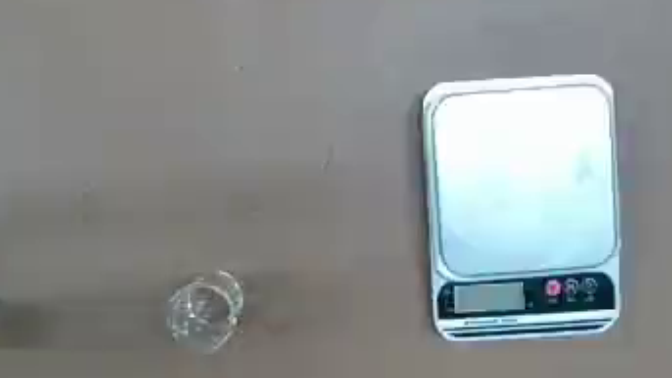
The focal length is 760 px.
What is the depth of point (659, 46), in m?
0.595
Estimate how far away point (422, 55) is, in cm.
59.5
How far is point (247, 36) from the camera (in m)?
0.594
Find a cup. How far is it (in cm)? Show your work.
Position in the image: (202, 310)
Opposite edges: (191, 348), (217, 270)
Apparent size = √((217 - 191)² + (348 - 270)²) = 82 px
True size ≈ 6.8 cm
Distance = focal length × true size / apparent size = 760 × 6.8 / 82 = 63.0 cm
